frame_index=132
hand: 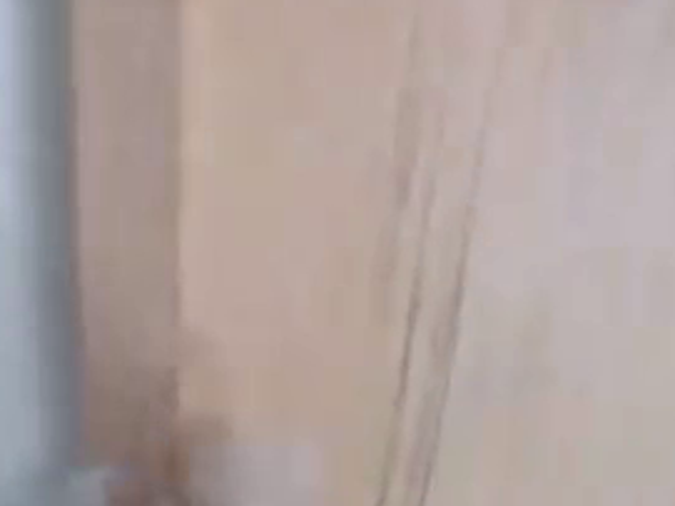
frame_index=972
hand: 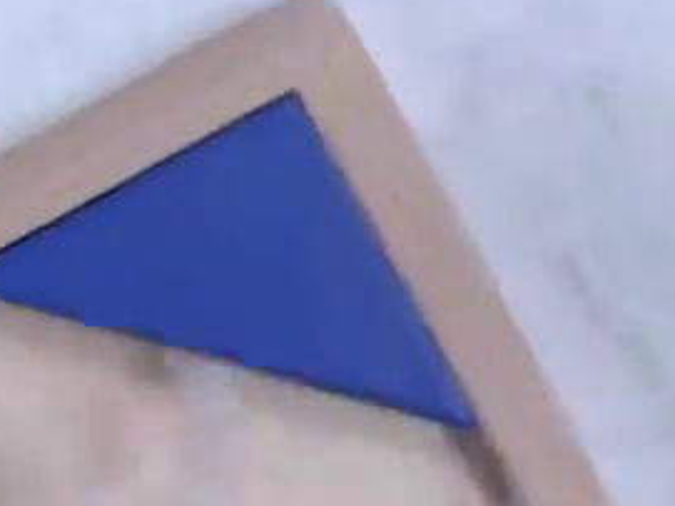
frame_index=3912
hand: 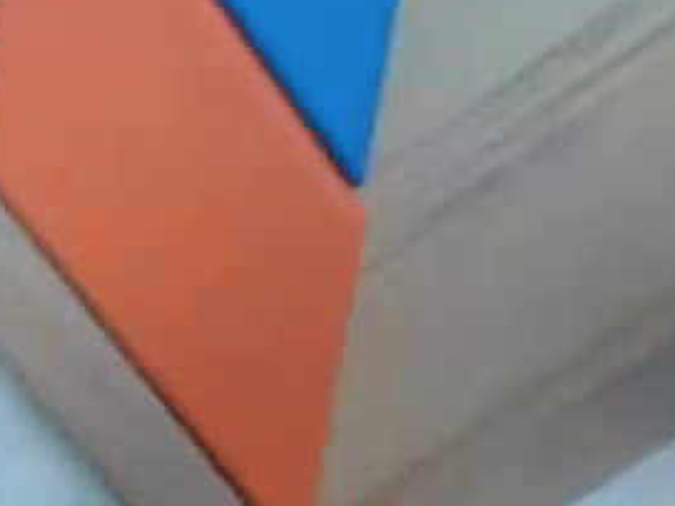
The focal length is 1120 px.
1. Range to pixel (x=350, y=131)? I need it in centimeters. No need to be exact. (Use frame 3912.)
12
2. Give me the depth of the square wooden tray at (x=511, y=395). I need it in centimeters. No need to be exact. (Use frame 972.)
14
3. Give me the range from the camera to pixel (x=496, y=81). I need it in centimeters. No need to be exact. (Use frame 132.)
10
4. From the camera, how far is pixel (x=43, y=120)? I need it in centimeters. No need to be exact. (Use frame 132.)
9
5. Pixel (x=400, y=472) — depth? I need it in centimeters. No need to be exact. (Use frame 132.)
12
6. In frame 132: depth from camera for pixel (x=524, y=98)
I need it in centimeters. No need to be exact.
10
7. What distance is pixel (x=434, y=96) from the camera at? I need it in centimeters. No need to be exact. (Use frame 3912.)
12
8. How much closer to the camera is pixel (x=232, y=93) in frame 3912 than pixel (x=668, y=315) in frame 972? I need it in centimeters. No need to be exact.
4
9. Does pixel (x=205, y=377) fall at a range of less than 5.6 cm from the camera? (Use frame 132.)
no
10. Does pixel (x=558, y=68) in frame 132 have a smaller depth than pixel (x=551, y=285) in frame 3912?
yes
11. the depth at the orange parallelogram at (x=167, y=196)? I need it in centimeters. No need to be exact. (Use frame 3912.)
12
